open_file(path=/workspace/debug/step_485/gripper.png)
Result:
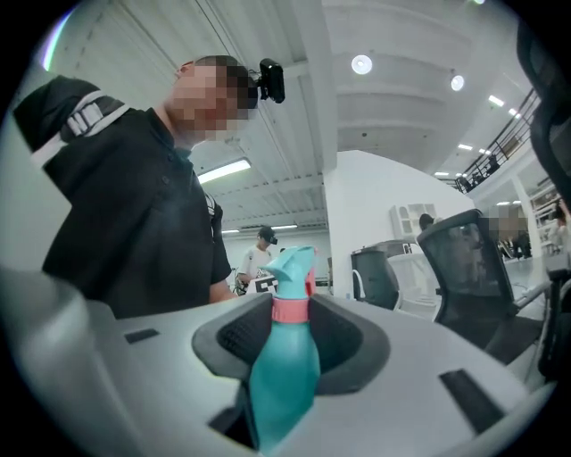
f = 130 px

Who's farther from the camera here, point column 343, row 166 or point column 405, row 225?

That would be point column 343, row 166.

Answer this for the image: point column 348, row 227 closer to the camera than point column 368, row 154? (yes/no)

Yes

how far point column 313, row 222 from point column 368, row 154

Around 272 centimeters, point to point.

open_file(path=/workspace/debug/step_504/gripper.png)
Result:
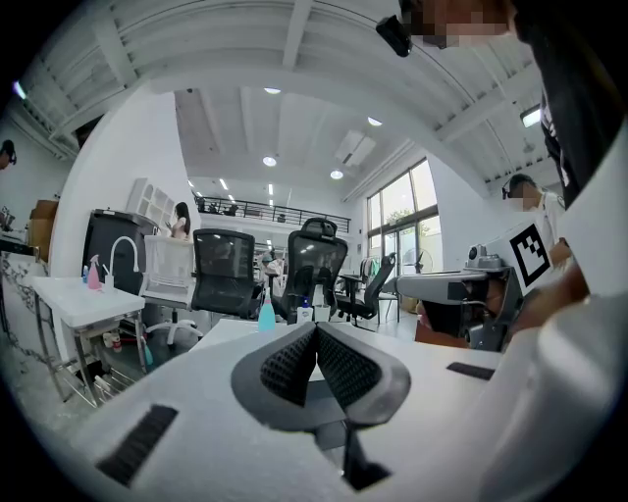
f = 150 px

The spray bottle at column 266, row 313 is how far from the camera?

Looks like 62 centimeters.

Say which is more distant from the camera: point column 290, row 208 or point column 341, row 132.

Point column 290, row 208 is further away.

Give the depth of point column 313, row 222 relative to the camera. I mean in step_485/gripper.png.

I'd estimate 470 centimeters.

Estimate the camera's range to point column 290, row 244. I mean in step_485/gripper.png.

That's 489 centimeters.

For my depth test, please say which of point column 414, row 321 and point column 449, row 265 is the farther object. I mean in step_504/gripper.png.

Farther: point column 449, row 265

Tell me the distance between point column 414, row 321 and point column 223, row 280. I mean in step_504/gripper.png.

Roughly 306 centimeters in a straight line.

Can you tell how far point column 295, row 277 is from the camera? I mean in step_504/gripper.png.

I'd say 106 centimeters.

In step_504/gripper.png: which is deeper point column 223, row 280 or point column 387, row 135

I think point column 387, row 135.

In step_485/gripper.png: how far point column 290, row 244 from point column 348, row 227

My estimate is 329 centimeters.

